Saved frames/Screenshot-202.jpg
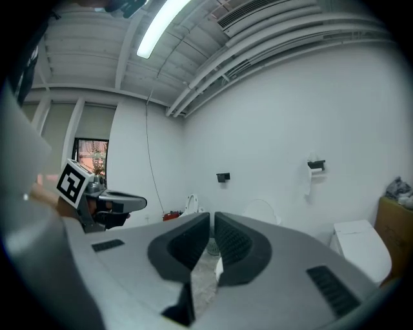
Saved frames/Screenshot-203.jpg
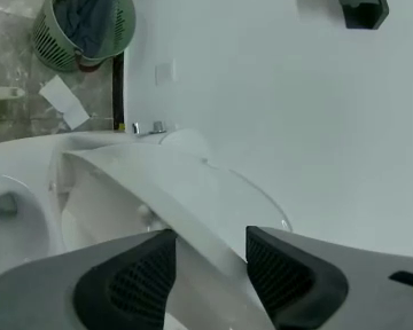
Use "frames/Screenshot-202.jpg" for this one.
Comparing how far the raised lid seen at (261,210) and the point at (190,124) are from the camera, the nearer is the raised lid seen at (261,210).
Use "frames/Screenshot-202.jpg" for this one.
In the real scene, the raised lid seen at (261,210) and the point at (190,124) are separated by 2.2 meters, point to point.
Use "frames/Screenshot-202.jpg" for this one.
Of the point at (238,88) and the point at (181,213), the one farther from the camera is the point at (181,213).
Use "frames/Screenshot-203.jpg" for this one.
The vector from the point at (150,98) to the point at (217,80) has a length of 0.3 meters.
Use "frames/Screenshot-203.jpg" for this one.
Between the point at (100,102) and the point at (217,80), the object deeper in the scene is the point at (100,102).
